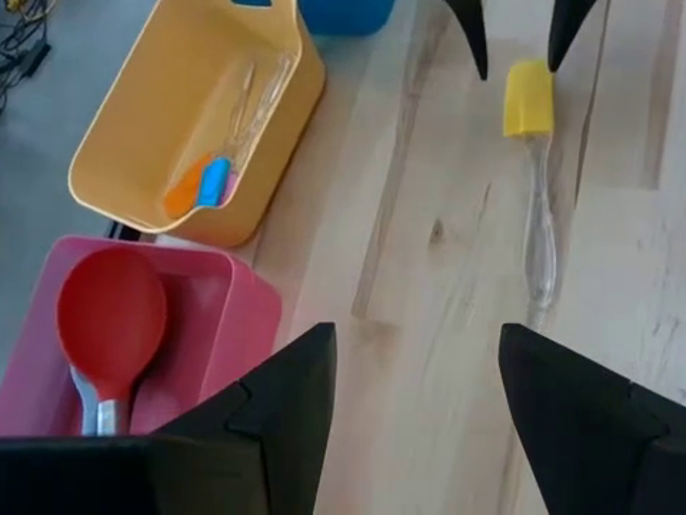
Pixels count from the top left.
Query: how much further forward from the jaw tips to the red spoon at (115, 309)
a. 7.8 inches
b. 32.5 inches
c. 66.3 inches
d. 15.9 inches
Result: a
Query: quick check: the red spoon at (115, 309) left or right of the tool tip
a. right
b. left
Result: b
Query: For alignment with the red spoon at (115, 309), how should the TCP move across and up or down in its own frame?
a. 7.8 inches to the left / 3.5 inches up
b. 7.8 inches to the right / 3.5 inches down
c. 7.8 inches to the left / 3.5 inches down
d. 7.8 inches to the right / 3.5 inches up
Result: c
